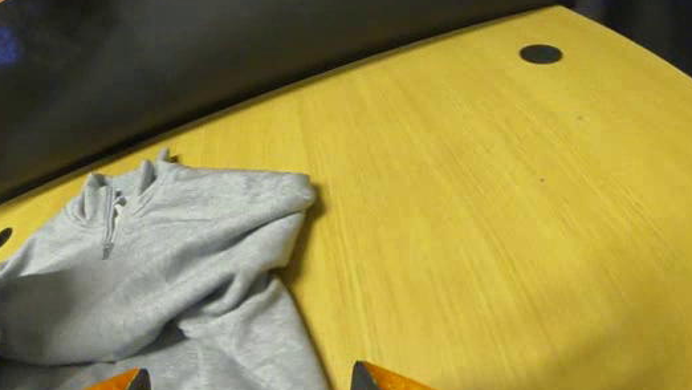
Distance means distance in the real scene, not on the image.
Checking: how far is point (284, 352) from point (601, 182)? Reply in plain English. Close to 29.2 cm.
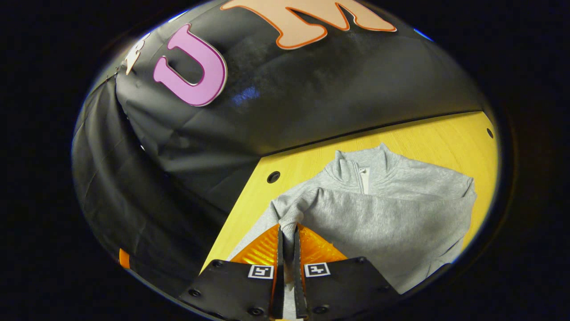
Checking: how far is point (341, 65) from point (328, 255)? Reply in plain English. Close to 38.6 cm.
